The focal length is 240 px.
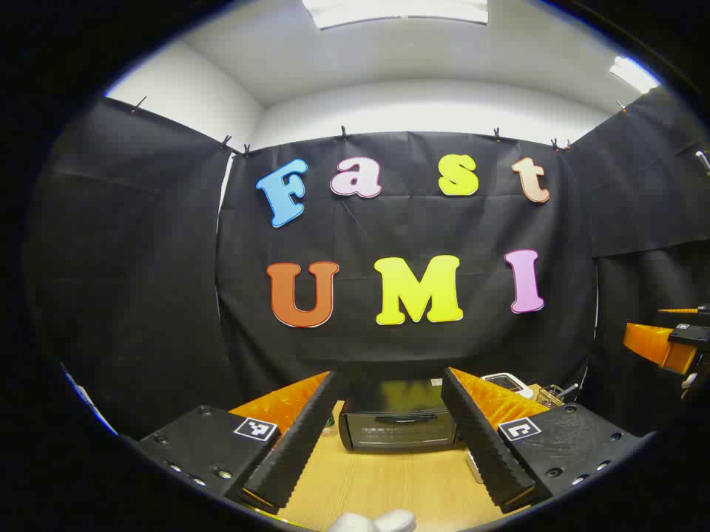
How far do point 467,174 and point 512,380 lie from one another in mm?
939

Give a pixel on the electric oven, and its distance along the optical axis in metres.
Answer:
(399,422), 0.383 metres

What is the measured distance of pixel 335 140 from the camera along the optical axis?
99.9 cm

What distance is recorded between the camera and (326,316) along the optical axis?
87.9 centimetres

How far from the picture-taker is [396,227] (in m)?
0.901

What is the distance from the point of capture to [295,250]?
3.089 ft

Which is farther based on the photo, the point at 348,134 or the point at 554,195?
the point at 348,134

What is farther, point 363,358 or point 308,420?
point 363,358

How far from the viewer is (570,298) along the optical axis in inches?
24.77

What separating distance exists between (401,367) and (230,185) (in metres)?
1.222

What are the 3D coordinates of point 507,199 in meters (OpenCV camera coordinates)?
(0.636, -0.335, 0.814)

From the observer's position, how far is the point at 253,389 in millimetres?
868

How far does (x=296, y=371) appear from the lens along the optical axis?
853 millimetres

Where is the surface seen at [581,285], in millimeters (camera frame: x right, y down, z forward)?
(880, 84, 603)

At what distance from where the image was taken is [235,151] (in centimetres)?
103.1

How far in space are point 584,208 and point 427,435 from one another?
3.658 ft

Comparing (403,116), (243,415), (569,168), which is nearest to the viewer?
(243,415)

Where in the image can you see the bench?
(396, 488)

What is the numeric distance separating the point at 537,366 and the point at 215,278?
142.7cm
